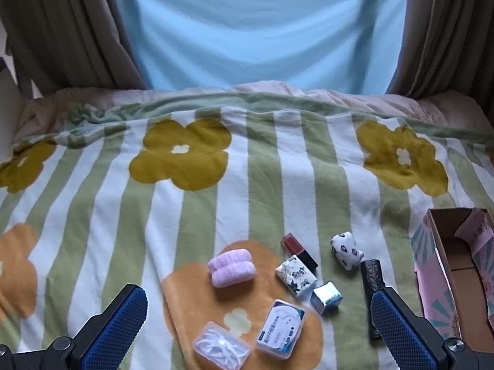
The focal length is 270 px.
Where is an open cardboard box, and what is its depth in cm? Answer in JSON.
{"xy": [469, 289], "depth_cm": 42.5}
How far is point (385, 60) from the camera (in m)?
0.864
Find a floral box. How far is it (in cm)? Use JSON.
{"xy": [297, 279], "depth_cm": 46.8}
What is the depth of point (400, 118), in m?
0.720
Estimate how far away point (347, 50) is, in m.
0.905
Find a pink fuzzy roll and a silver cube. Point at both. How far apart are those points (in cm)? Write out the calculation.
Pink fuzzy roll: pixel (229, 268), depth: about 45.2 cm
Silver cube: pixel (327, 298), depth: about 42.7 cm
Offset across the image: about 17.2 cm
Depth offset = 45.2 - 42.7 = 2.5 cm
Total distance = sqrt(offset across the image^2 + depth offset^2) = sqrt(17.2^2 + 2.5^2) = 17.4 cm
